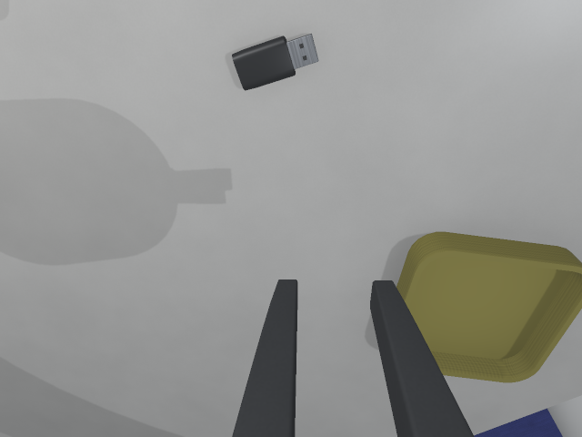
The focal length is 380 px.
Weighing the tray @ (490, 302) against the surface at (346, 109) for camera distance, the nearer is the surface at (346, 109).
distance from the plug @ (274, 60) to the surface at (40, 256) is roughly 20.2 centimetres
The distance from the camera to the surface at (181, 266) exceeds that to the plug @ (274, 60) by 7.6 centimetres.
In this image, the depth of the surface at (306, 238) is roughly 23.4 centimetres.
Of the surface at (553, 75) and the surface at (40, 256), the more remote from the camera is the surface at (40, 256).
The depth at the surface at (498, 238) is 22.6 centimetres.
The depth of the surface at (198, 156) is 20.9 centimetres.
